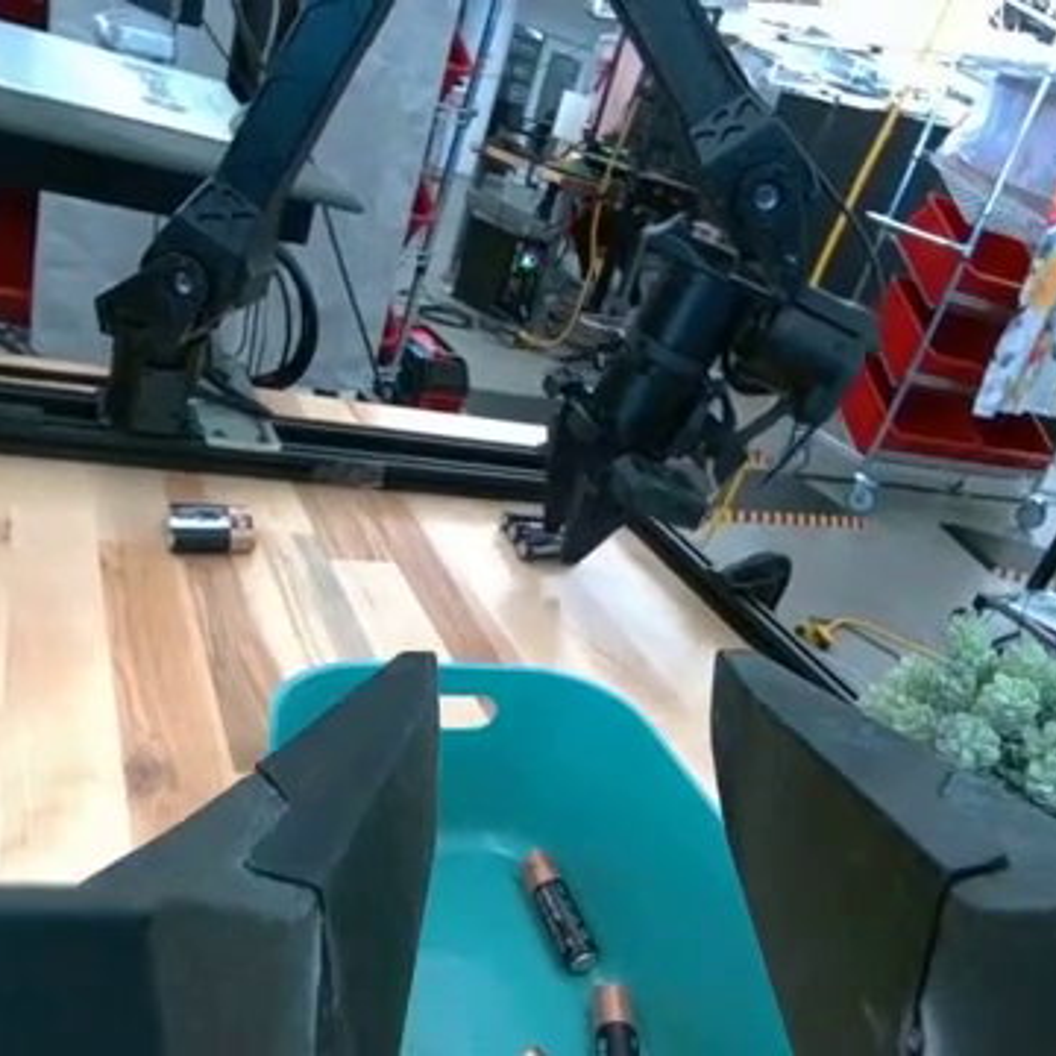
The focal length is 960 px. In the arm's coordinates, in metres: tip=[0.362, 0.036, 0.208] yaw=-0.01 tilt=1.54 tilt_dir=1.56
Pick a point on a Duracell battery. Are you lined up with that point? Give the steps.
Duracell battery: pixel (567, 934)
Spot straight below the gripper: below the picture
Gap right in the picture ≈ 0.070 m
Gap up in the picture ≈ 0.173 m
Picture right, in the arm's axes = (cos(yaw), sin(yaw)) = (cos(-0.01), sin(-0.01)) = (1.000, -0.010)
Picture up, in the arm's axes = (-sin(yaw), cos(yaw)) = (0.010, 1.000)
Move = gap right × picture right + gap up × picture up = 0.070 × (1.000, -0.010) + 0.173 × (0.010, 1.000) = (0.072, 0.172) m
New position = tip + move = (0.362, 0.036) + (0.072, 0.172) = (0.434, 0.208) m
Length of the move = √(0.072² + 0.172²) = 0.186 m
Lined up (within 0.02 m)? 0.186 ≥ 0.02, so no
